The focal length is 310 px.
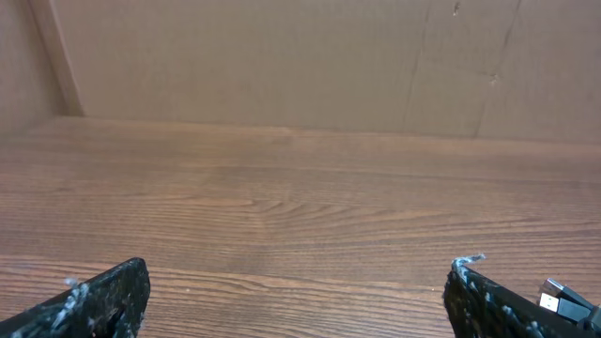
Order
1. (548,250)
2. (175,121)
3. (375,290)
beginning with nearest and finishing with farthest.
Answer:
1. (375,290)
2. (548,250)
3. (175,121)

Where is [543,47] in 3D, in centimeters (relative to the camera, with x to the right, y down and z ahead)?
(41.8, -21.1, 52.3)

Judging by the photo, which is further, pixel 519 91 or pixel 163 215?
pixel 519 91

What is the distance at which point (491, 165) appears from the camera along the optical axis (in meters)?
0.506

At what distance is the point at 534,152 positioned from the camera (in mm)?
551

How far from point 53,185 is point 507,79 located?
2.502 ft

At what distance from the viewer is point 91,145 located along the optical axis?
0.533 metres

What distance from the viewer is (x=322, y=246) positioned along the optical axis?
1.110 ft

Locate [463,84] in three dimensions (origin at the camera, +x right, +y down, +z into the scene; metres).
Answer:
(0.300, -0.157, 0.562)

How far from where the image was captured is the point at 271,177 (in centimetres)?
45.8

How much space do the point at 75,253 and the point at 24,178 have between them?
0.714 feet

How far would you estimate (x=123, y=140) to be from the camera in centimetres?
55.5

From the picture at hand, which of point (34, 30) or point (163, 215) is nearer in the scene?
point (163, 215)

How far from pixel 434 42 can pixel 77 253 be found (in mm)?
601

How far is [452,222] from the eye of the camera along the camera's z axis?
14.92 inches

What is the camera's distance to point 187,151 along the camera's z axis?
524mm

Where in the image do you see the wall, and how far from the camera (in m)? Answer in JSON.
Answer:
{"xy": [283, 56], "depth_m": 0.560}

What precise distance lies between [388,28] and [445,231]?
35.7 cm
